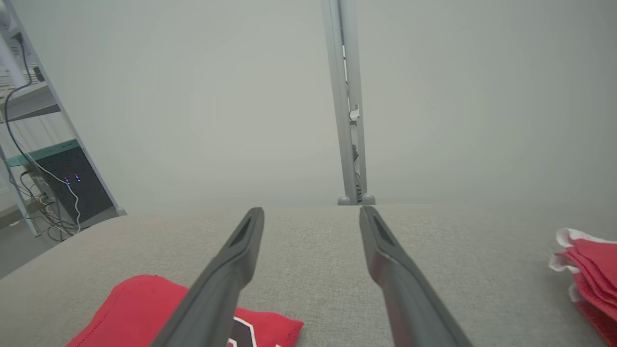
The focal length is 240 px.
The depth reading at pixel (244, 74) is 65.9 cm.
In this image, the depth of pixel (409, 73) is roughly 56.3 cm.
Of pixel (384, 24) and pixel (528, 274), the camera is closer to pixel (528, 274).
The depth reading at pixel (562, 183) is 56.7 cm.
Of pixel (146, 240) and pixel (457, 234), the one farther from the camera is pixel (146, 240).
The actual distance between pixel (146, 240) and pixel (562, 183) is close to 95.5 cm.
